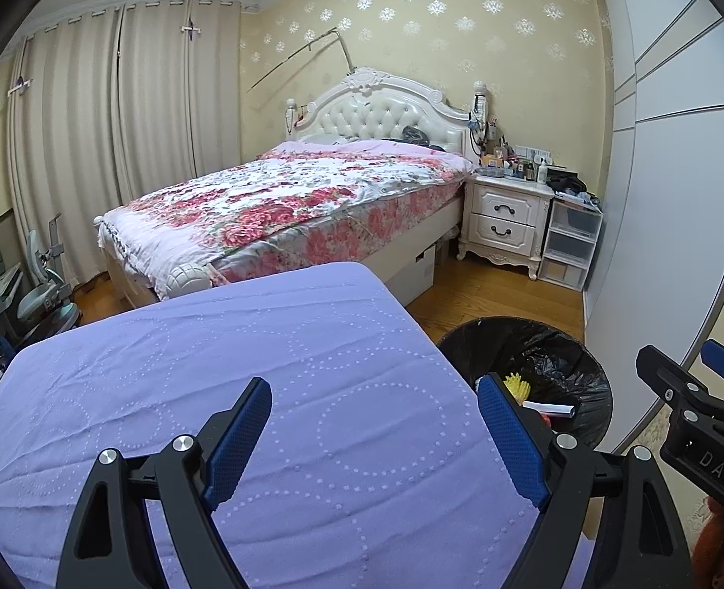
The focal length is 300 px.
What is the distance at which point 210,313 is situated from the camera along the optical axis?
367 mm

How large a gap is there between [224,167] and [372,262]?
254.8 cm

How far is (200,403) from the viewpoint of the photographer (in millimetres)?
240

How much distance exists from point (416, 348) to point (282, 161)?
203.3cm

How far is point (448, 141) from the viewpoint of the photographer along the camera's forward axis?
1.85m

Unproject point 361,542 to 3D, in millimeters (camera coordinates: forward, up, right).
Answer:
(141, -155, -2)

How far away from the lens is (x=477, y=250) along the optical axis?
5.807 feet

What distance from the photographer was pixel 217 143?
2.53m

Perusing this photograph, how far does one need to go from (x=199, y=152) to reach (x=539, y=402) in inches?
125.13

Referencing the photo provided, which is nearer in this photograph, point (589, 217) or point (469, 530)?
point (469, 530)

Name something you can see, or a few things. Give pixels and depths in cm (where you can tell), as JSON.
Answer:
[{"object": "floral cover", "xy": [297, 202], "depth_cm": 79.9}, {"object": "grey wardrobe", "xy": [672, 193]}, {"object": "white nightstand", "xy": [506, 217], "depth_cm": 155.4}, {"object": "purple cloth", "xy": [222, 364], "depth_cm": 28.6}, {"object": "bin", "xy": [565, 355], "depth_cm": 38.9}, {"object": "chair", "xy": [43, 300]}]

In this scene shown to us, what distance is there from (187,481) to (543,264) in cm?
192.8

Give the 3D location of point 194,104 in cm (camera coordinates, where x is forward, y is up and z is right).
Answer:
(212.4, 183.3, -164.0)

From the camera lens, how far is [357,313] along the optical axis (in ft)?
1.15

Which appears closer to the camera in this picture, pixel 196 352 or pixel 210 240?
pixel 196 352

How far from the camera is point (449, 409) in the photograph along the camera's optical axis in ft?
0.74

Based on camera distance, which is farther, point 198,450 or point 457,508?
point 457,508

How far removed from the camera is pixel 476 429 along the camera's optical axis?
0.21m
